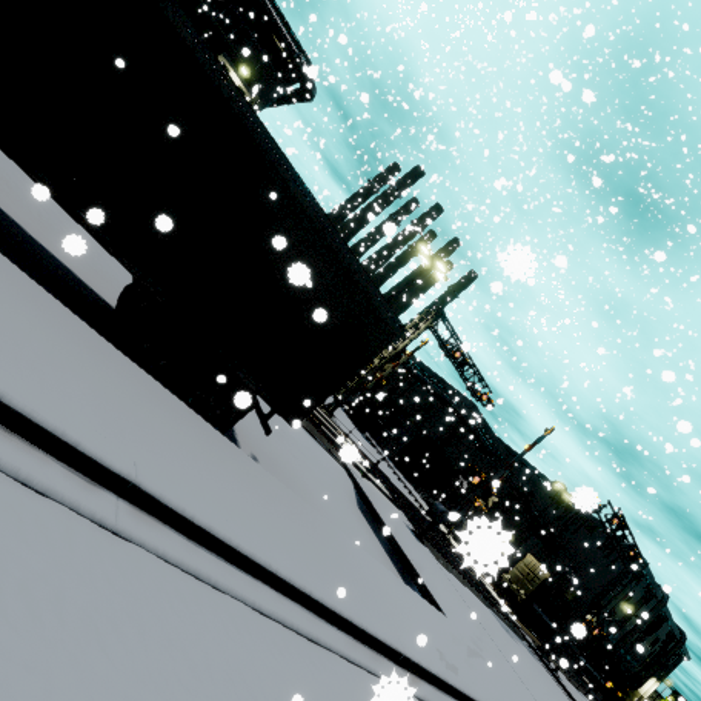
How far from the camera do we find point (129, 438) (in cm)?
512

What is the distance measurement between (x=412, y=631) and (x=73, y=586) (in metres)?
6.71

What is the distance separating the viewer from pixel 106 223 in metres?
7.24

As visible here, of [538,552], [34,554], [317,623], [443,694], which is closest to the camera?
[34,554]

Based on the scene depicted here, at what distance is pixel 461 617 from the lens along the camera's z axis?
14026 mm

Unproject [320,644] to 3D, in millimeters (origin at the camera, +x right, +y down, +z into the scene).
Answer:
(-329, 3458, 5622)

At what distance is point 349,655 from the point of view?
5.92 m

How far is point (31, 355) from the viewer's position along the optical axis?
476 centimetres

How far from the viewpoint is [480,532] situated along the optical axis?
1.40 meters

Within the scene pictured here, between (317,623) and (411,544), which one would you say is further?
(411,544)

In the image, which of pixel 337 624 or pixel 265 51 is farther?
pixel 265 51

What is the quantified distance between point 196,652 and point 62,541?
1.30m

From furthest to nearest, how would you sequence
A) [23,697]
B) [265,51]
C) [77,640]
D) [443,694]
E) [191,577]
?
[265,51] > [443,694] > [191,577] > [77,640] > [23,697]

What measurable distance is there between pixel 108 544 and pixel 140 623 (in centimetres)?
72

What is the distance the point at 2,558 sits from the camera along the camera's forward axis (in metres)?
3.11

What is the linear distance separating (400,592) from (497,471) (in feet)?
38.8

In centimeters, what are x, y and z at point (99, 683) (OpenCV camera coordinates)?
(-147, 198, 296)

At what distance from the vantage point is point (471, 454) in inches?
2133

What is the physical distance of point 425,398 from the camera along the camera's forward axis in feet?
187

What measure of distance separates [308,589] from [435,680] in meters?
3.61

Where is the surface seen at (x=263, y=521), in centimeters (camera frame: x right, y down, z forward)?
(-110, 225, 640)

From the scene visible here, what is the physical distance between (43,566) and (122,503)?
1.15 m
